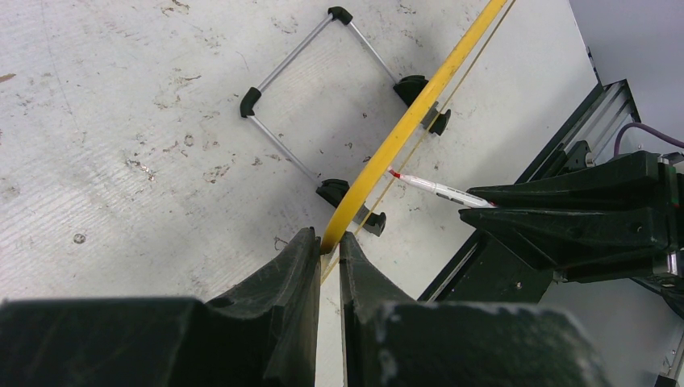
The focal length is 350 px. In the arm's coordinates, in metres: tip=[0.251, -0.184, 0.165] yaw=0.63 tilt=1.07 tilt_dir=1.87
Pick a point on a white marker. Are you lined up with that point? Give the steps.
White marker: pixel (448, 193)
Going straight down, the gripper lands at: (236, 233)
Gap right in the image: about 0.144 m
Gap up in the image: about 0.035 m
Image right, in the arm's axes = (cos(yaw), sin(yaw)) = (cos(0.63), sin(0.63)) = (0.808, 0.589)
Image up, in the arm's axes = (-sin(yaw), cos(yaw)) = (-0.589, 0.808)
Move = gap right * image right + gap up * image up = 0.144 * (0.808, 0.589) + 0.035 * (-0.589, 0.808) = (0.096, 0.113) m
Goal = tip + move = (0.251, -0.184) + (0.096, 0.113) = (0.347, -0.071) m
Distance to move = sqrt(0.096^2 + 0.113^2) = 0.148 m
Lined up (within 0.02 m)? 0.148 >= 0.02, so no
